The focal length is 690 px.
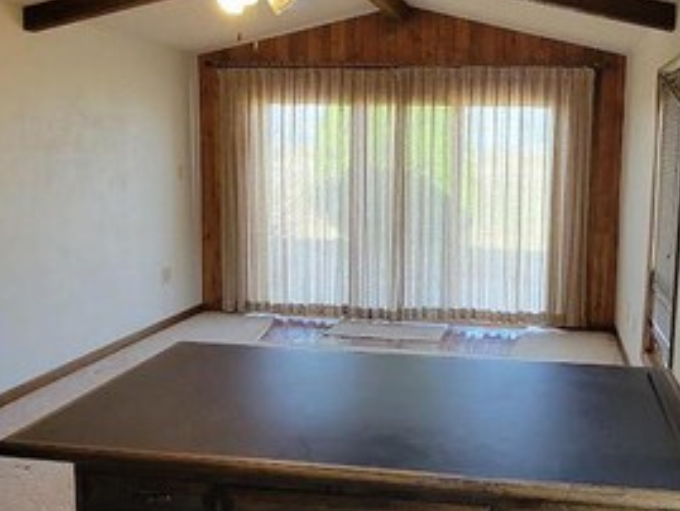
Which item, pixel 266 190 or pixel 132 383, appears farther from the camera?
pixel 266 190

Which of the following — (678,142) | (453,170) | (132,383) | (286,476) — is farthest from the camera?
(453,170)

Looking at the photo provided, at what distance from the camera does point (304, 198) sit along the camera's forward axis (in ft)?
19.4

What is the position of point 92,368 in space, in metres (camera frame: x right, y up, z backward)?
(-1.57, -0.73, -5.00)

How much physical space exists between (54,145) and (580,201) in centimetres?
364

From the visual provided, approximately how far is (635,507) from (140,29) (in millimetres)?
4801

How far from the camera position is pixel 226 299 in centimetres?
637

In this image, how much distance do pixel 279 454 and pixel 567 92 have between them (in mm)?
4233

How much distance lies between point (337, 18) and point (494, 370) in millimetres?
4092

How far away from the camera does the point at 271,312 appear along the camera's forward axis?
6.21 m

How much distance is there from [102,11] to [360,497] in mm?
3514

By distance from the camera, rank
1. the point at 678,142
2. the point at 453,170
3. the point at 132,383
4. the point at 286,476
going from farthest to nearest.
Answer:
the point at 453,170
the point at 678,142
the point at 132,383
the point at 286,476

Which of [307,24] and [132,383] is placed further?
[307,24]

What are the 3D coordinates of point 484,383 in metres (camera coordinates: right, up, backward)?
(0.45, -0.38, -2.06)

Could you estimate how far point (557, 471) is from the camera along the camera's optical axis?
1.48 meters

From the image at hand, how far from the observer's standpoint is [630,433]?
1.66 meters

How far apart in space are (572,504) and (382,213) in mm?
4341

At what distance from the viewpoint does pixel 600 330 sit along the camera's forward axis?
5.29m

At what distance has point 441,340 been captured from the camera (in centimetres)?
525

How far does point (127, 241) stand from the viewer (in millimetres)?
5404

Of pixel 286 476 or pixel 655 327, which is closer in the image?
pixel 286 476

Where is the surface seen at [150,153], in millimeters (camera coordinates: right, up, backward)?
(-1385, 804, -5598)

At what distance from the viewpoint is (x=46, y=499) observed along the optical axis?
3252 mm
